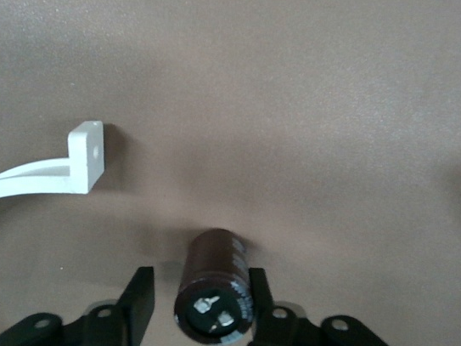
I need the width of the capacitor. Tell me briefly.
Approximately 0.026 m.
distance camera the capacitor
Tell me briefly.
0.117 m.
Roughly how long would you say the capacitor is? Tell me briefly.
Roughly 0.049 m.
